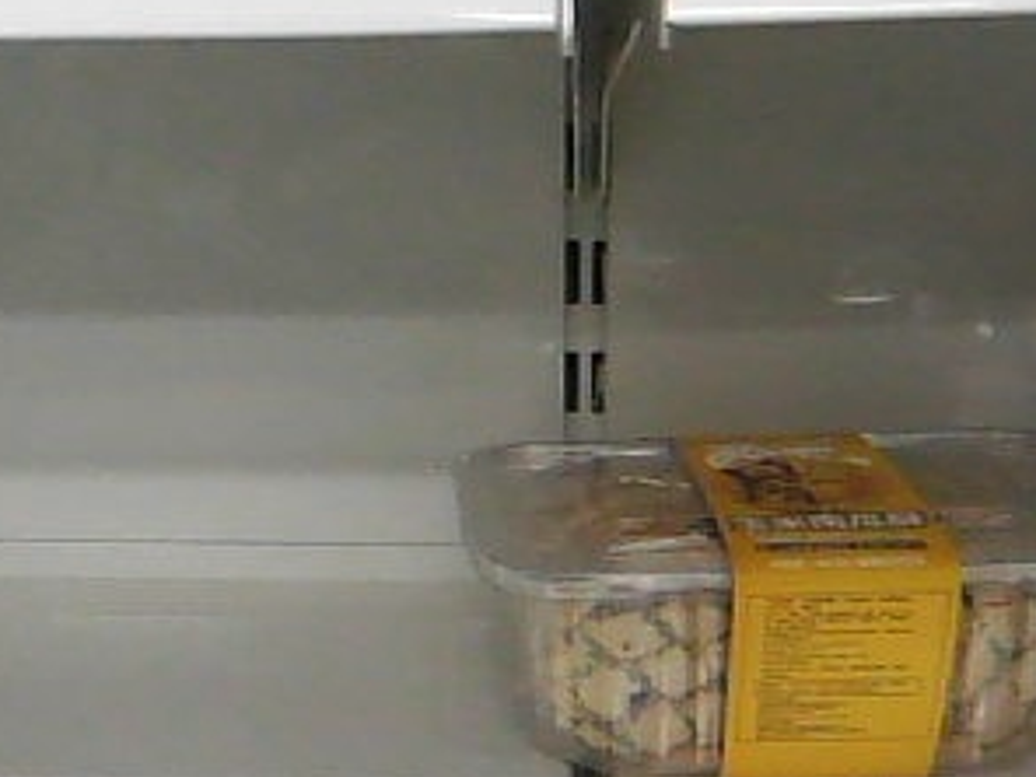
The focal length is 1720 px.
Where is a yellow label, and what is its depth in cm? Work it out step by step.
Location: (838, 554)
Endpoints: (734, 612), (962, 600)
Size in pixels = sqrt((962 - 734)^2 + (612 - 600)^2) = 228 px
Real size: about 7.3 cm
Distance = focal length * real size / size in pixels = 1720 * 7.3 / 228 = 55.1 cm
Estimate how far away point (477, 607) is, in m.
0.768
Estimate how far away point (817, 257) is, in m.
0.731
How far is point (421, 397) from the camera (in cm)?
77.1
